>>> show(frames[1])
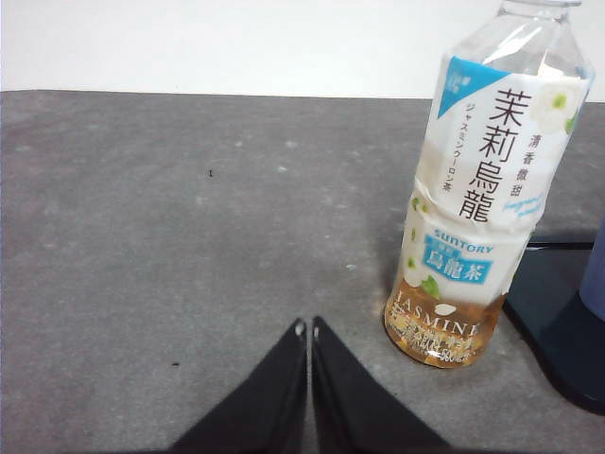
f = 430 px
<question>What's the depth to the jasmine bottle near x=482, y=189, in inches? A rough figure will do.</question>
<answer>8 inches</answer>
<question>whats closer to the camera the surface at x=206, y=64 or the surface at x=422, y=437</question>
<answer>the surface at x=422, y=437</answer>
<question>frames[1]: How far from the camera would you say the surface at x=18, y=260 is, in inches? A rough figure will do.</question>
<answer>12 inches</answer>
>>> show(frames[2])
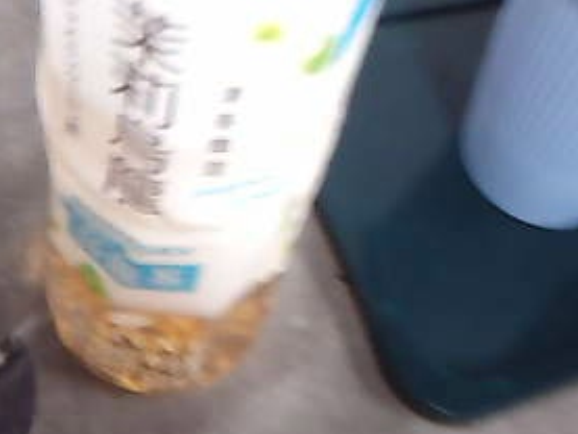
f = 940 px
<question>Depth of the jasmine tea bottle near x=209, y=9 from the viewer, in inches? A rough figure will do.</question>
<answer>6 inches</answer>
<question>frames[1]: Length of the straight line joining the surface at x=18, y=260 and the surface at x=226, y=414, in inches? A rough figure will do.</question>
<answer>12 inches</answer>
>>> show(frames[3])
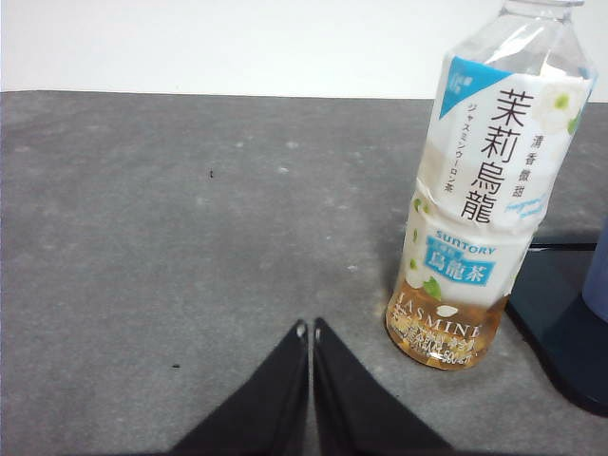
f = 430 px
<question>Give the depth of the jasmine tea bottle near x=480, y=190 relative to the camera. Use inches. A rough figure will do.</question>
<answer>8 inches</answer>
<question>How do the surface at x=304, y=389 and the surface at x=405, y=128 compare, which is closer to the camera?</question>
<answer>the surface at x=304, y=389</answer>
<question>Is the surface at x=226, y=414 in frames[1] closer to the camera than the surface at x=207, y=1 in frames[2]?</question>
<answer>yes</answer>
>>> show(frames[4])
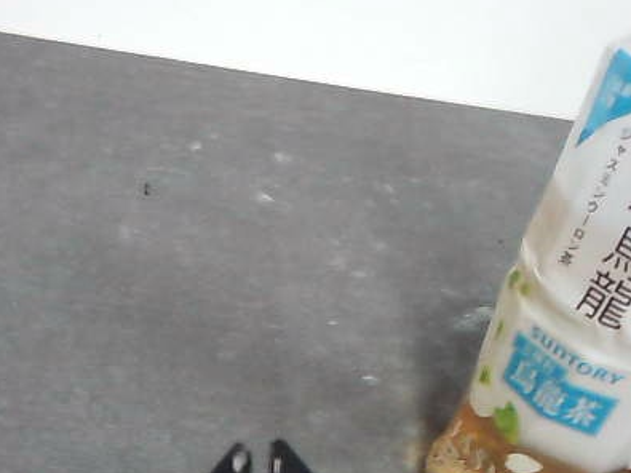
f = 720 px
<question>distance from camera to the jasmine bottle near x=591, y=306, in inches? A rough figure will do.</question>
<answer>8 inches</answer>
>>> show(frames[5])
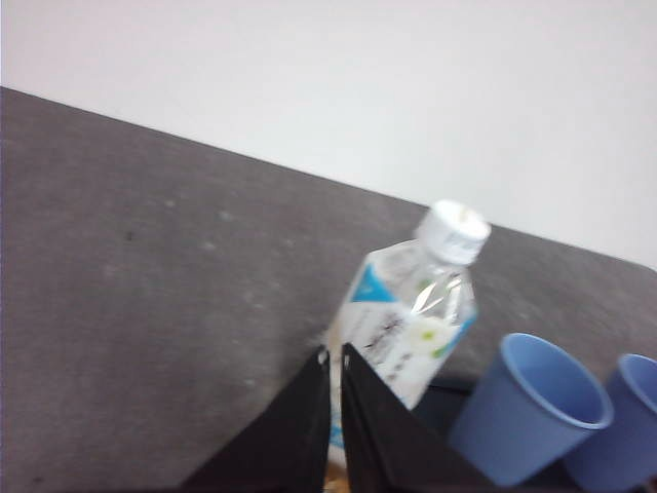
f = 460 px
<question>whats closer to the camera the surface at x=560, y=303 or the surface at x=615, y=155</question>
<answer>the surface at x=560, y=303</answer>
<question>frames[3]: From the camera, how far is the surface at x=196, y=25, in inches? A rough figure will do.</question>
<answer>24 inches</answer>
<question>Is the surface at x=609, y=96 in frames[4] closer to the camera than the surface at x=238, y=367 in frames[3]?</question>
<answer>yes</answer>
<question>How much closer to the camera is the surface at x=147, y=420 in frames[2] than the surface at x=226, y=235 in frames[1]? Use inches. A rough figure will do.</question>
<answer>3 inches</answer>
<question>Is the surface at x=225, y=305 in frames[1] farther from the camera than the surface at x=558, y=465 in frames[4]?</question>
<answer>yes</answer>
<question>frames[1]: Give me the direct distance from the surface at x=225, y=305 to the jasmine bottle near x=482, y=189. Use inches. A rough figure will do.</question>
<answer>7 inches</answer>
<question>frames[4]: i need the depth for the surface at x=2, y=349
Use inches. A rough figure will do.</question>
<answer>12 inches</answer>
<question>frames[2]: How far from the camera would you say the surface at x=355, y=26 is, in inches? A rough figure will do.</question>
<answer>6 inches</answer>
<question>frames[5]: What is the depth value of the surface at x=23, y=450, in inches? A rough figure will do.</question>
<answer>10 inches</answer>
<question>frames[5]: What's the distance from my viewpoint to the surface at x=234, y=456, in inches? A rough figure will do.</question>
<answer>3 inches</answer>
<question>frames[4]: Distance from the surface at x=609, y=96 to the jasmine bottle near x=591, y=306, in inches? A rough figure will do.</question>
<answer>2 inches</answer>
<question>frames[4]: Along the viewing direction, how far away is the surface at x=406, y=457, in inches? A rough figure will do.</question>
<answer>12 inches</answer>
